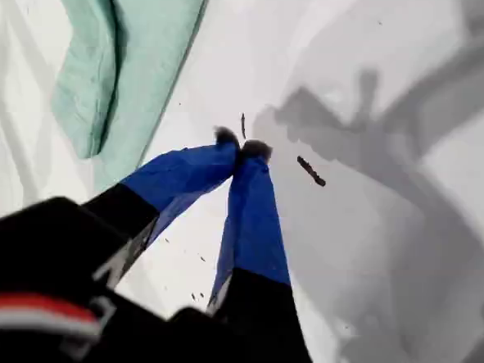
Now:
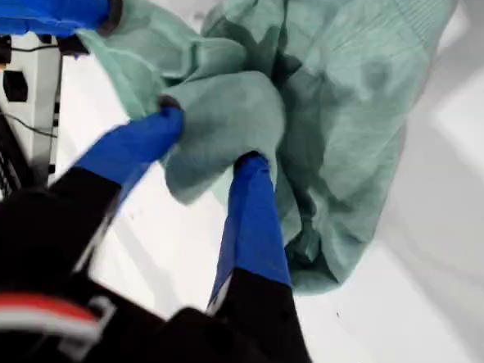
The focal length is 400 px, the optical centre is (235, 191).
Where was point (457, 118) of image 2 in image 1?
out of view
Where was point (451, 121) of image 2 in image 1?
out of view
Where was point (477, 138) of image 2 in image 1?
out of view
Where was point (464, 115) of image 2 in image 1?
out of view
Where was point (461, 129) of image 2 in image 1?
out of view
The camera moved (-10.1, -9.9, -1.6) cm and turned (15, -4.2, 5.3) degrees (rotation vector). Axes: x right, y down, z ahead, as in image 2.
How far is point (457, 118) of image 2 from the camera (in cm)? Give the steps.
Same point in image 1: out of view, so can't triangulate
Estimated depth ≈ 19.3 cm
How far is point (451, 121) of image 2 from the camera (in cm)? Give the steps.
Same point in image 1: out of view, so can't triangulate
Estimated depth ≈ 19.5 cm
